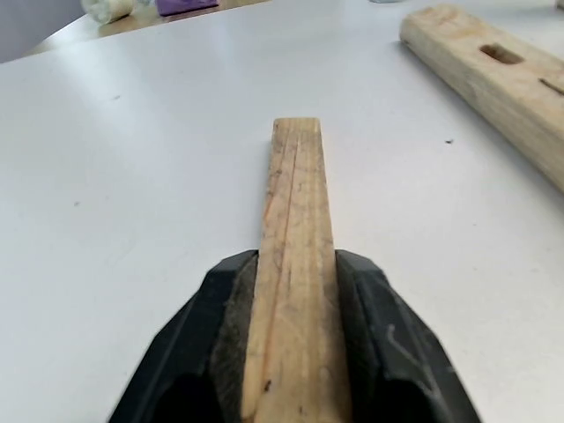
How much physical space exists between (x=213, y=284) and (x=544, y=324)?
10.2cm

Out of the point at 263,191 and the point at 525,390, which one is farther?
the point at 263,191

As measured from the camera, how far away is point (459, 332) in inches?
3.31

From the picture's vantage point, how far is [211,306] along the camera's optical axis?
0.217 feet

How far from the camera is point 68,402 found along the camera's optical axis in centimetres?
8.2

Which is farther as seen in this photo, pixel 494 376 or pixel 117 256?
pixel 117 256

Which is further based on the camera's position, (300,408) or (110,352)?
(110,352)

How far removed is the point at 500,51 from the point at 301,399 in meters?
0.204

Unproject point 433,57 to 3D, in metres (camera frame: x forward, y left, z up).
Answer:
(0.180, -0.096, 0.117)

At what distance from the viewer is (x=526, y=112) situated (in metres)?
0.120

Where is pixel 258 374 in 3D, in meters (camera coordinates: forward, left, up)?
(0.073, 0.009, -0.039)

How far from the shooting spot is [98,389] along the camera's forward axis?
0.084 m

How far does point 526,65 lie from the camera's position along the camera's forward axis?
0.140 metres

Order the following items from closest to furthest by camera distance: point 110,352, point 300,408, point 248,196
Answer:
point 300,408 → point 110,352 → point 248,196

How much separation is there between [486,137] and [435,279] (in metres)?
0.091

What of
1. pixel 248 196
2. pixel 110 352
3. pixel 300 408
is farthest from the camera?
pixel 248 196

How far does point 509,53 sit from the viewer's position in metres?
0.147

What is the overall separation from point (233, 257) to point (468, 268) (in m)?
0.084

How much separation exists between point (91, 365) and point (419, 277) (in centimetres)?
11.8

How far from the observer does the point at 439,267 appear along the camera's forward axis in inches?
3.88

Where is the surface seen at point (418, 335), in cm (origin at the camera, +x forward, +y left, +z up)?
(6.0, -2.9, -2.3)

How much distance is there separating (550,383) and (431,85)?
17.1 cm

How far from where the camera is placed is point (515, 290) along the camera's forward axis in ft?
0.295
